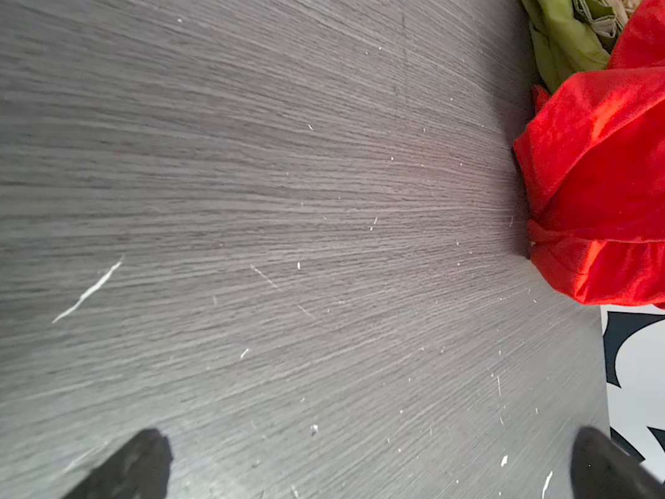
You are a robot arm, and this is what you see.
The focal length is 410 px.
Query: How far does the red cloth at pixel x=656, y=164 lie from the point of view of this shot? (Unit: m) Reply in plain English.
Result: Approximately 0.331 m.
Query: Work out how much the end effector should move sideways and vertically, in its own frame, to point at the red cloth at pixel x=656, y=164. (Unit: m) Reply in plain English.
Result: Move 0.241 m to the right and 0.023 m down.
